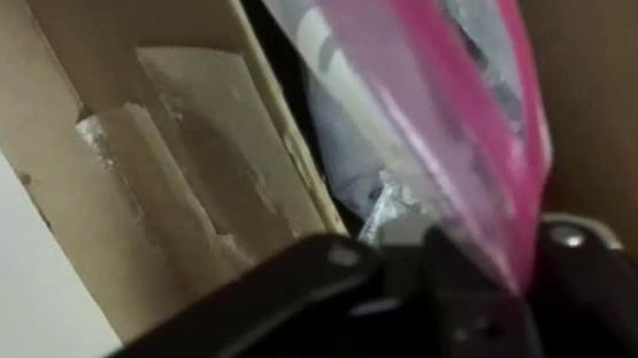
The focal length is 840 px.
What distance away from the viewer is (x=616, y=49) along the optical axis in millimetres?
246

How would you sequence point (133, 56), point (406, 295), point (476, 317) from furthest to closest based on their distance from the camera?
point (133, 56)
point (406, 295)
point (476, 317)

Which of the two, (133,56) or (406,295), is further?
(133,56)

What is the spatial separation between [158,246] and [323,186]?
0.353 ft

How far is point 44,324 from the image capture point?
0.48m

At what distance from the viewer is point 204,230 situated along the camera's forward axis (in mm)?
285

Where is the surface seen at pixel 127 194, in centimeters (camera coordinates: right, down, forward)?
(-6.9, 0.5, 30.3)

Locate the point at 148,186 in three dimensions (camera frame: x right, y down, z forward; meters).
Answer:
(-0.059, 0.002, 0.291)

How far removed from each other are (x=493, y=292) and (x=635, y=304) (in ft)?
0.06

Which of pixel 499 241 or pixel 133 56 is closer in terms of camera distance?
pixel 499 241

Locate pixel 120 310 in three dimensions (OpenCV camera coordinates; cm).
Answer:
(-7.2, 4.7, 31.0)

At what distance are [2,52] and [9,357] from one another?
0.28 meters

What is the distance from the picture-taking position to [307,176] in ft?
0.73

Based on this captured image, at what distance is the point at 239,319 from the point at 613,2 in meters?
0.17

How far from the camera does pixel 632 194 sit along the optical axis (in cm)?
29.1

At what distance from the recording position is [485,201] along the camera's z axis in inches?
5.02

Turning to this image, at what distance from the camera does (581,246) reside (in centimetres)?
12.6

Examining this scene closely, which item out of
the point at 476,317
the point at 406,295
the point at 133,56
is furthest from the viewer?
the point at 133,56

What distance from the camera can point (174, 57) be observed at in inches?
8.99

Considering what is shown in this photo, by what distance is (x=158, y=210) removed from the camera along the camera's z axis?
0.30 meters

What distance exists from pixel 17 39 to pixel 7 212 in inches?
8.08

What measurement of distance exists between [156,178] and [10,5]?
0.07 metres
